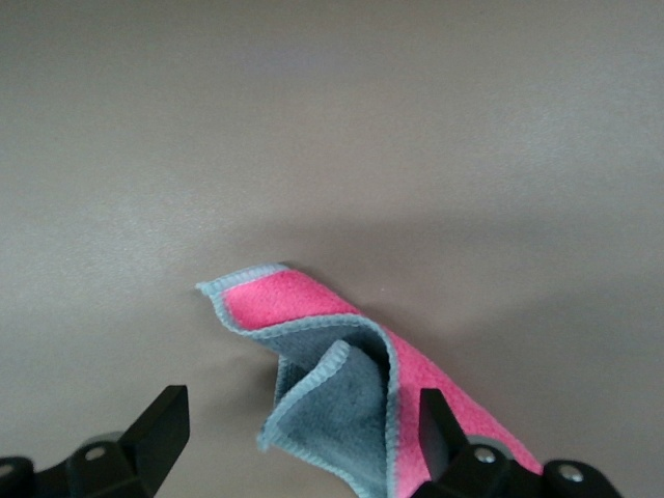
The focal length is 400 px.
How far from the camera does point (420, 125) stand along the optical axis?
176 millimetres

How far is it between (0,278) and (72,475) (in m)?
0.126

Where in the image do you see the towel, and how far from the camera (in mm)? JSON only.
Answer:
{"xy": [347, 389], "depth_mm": 156}

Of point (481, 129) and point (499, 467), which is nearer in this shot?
point (499, 467)

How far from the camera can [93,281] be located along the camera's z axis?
17.9 centimetres

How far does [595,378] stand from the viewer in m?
0.179

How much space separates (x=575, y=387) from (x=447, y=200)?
0.102 meters

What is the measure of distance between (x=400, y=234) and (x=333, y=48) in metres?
0.087

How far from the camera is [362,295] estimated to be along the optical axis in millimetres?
178

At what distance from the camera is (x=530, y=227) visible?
177mm

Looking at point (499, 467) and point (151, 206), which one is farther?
point (151, 206)

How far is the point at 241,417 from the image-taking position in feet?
0.592

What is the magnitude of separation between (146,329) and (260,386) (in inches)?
2.25

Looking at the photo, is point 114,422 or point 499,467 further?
point 114,422

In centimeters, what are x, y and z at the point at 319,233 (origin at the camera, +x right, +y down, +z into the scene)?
(-0.7, -0.7, 17.7)

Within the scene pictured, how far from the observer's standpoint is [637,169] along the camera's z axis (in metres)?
0.176

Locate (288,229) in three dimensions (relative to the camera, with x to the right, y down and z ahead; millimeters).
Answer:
(-20, -9, 178)

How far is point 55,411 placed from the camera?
0.181 meters
